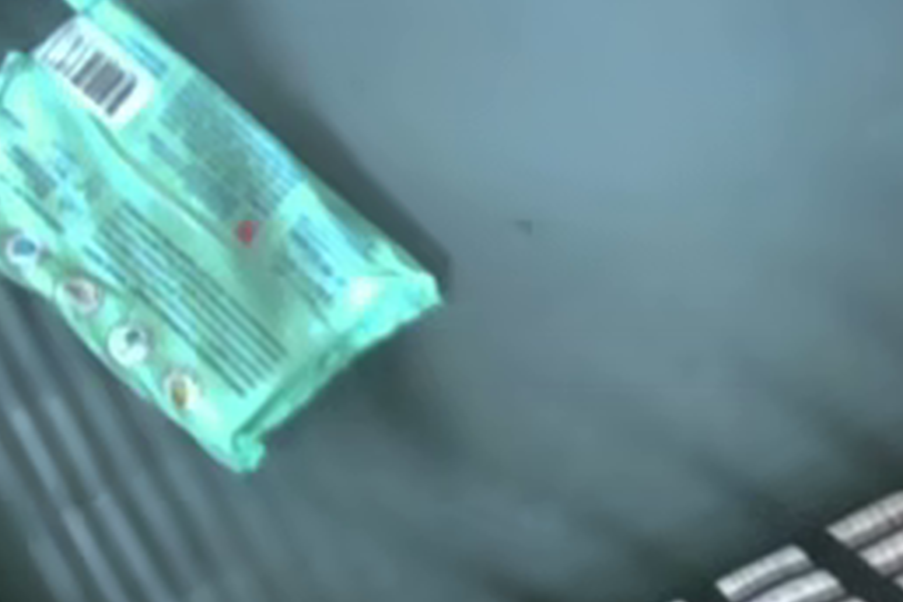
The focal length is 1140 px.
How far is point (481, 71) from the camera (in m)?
0.326
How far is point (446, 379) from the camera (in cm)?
33.6
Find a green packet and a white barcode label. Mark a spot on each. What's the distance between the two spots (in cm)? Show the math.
Green packet: pixel (106, 180), depth ≈ 30.2 cm
White barcode label: pixel (99, 71), depth ≈ 30.0 cm
Offset in the image plane ≈ 2.8 cm
Depth offset = 30.2 - 30.0 = 0.2 cm
Straight-line distance = √(offset in the image plane² + depth offset²) = √(2.8² + 0.2²) = 2.8 cm
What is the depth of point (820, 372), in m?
0.341
